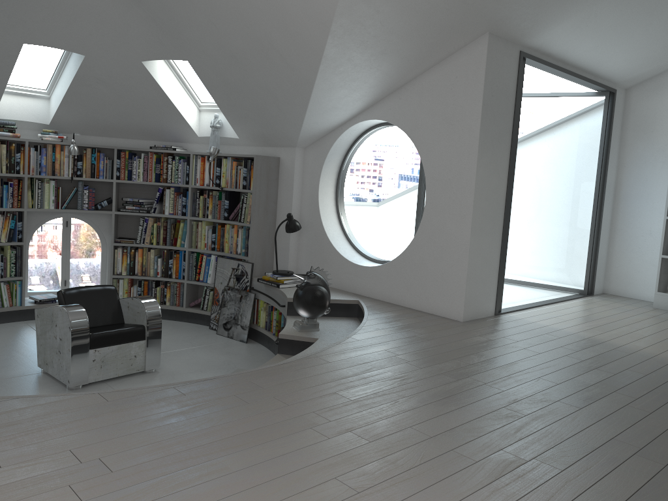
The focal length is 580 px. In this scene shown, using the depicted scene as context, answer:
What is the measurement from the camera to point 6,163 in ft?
20.7

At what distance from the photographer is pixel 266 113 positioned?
19.7 ft

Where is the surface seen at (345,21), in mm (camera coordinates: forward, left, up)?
(4193, -83, 1532)

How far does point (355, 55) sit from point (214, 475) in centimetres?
351

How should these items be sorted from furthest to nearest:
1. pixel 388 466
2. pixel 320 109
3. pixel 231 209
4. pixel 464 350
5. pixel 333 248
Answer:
pixel 231 209 > pixel 333 248 > pixel 320 109 > pixel 464 350 > pixel 388 466

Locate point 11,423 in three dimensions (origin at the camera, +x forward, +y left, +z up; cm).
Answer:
(250, 139, -82)

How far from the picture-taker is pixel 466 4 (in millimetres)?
4309

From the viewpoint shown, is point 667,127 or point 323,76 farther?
point 667,127

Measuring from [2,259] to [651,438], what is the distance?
6319 millimetres

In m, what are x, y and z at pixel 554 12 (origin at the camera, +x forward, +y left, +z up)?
(4.71, -1.79, 1.80)

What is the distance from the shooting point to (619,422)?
299 centimetres

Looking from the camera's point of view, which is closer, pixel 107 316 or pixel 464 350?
pixel 464 350

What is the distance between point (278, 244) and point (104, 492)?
4.69 meters

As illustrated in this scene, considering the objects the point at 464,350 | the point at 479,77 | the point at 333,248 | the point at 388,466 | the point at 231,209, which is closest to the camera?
the point at 388,466

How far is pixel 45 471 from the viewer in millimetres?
2129

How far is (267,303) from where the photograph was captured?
20.4ft

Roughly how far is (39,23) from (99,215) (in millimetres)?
2527

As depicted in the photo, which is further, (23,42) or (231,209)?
(231,209)

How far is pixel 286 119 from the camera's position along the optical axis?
232 inches

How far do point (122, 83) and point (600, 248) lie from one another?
5.78 meters

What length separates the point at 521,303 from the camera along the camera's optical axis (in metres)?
6.06

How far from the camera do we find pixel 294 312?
553cm

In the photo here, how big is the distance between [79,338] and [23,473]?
2.70m
